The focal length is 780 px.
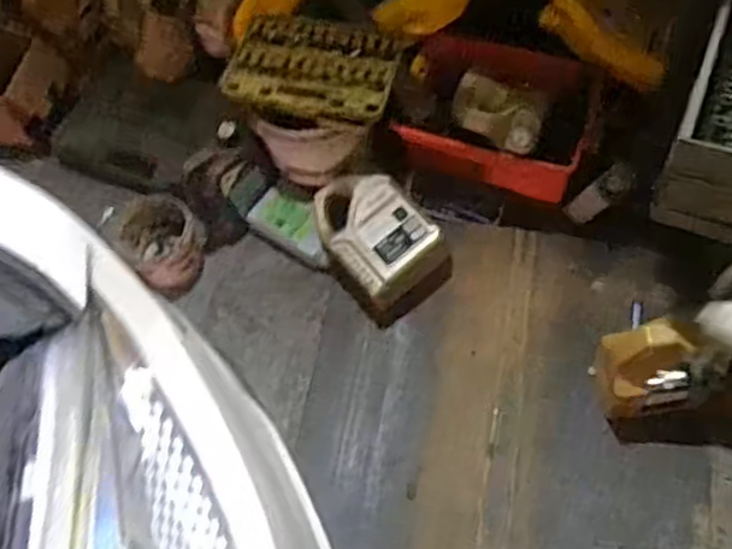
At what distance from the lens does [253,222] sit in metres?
1.708

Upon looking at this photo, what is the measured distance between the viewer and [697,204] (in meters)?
1.144

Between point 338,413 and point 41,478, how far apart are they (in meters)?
0.980

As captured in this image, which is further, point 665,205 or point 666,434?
point 666,434

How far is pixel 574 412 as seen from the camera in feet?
4.729

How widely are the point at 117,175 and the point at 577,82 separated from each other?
3.415 ft

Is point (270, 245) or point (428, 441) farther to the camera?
point (270, 245)

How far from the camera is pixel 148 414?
724 millimetres

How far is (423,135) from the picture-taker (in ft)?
5.256

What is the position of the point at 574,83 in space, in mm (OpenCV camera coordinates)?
(426, -386, 1536)

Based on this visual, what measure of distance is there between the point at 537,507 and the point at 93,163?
3.940 feet

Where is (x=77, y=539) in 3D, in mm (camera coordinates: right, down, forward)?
(-198, 184, 571)

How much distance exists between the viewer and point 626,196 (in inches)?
60.72

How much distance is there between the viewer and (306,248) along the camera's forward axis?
166.4 cm

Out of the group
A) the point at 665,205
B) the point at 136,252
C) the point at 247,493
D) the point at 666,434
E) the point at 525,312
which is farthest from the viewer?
the point at 136,252

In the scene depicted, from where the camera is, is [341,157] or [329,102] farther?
[341,157]

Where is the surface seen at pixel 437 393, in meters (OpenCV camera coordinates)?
(0.148, 0.231, 1.542)

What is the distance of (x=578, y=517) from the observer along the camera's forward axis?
1375 millimetres

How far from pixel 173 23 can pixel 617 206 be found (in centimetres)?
111.4

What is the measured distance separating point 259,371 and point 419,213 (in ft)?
1.482

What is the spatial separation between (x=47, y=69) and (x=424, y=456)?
4.270ft

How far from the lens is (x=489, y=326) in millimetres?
1597

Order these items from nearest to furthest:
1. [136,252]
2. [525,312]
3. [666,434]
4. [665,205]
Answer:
1. [665,205]
2. [666,434]
3. [525,312]
4. [136,252]
